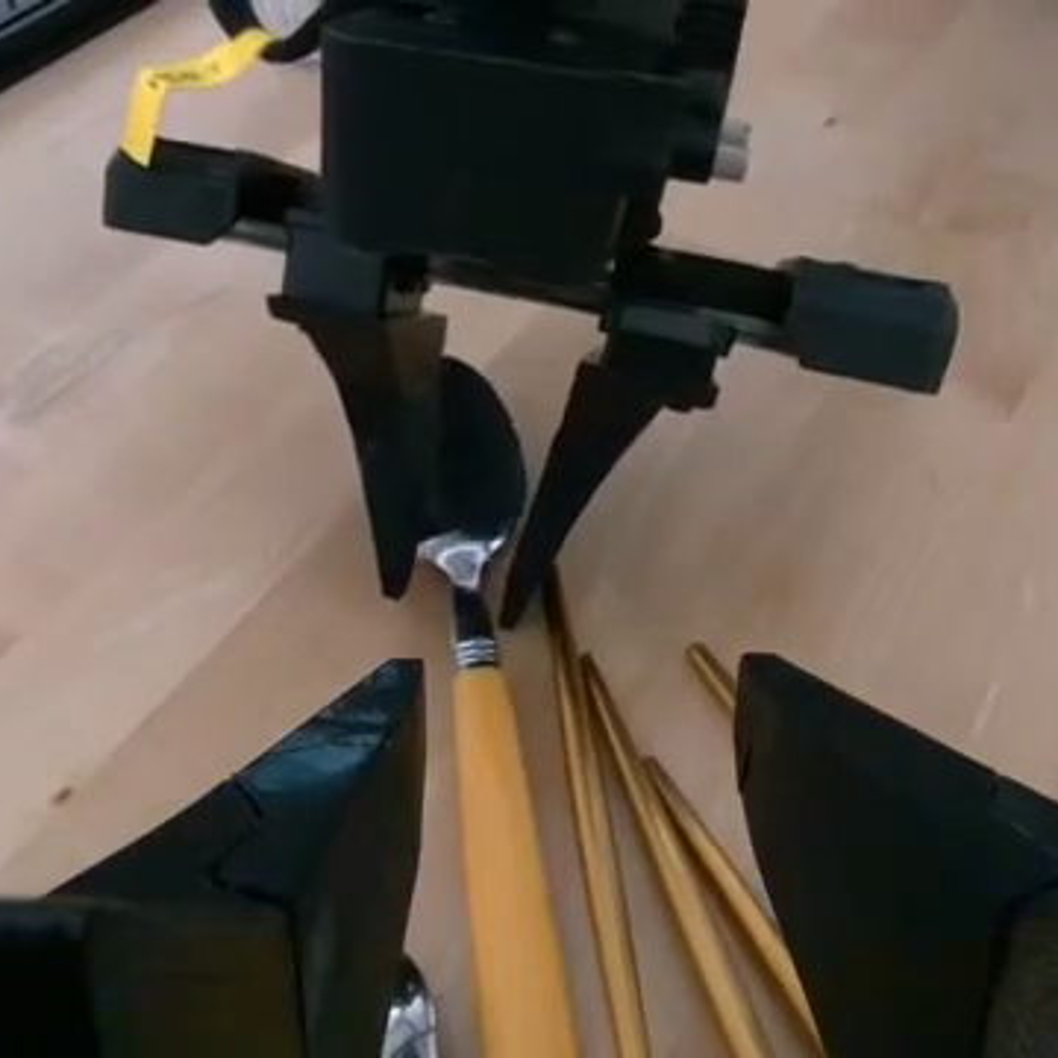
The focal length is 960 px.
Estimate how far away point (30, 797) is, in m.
0.223
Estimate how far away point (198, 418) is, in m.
0.296
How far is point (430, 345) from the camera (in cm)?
23.3
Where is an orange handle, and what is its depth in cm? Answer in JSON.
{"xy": [524, 1009], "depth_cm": 17.9}
